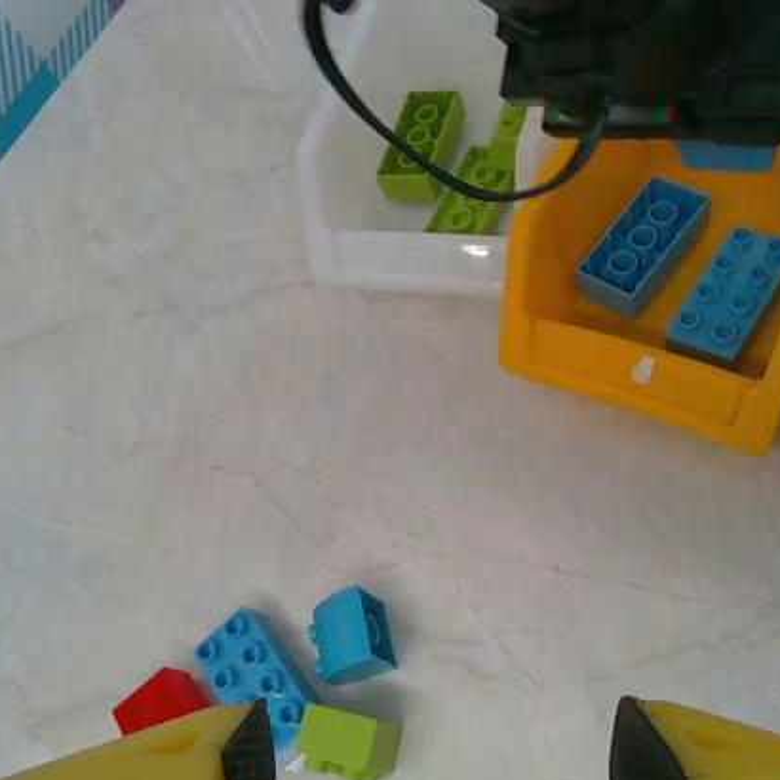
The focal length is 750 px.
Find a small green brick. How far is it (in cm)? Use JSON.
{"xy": [354, 746], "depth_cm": 28.5}
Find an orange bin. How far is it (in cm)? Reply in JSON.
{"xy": [562, 341], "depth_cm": 31.7}
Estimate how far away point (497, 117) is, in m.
0.391
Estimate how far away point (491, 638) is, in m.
0.318
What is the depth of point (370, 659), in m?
0.299
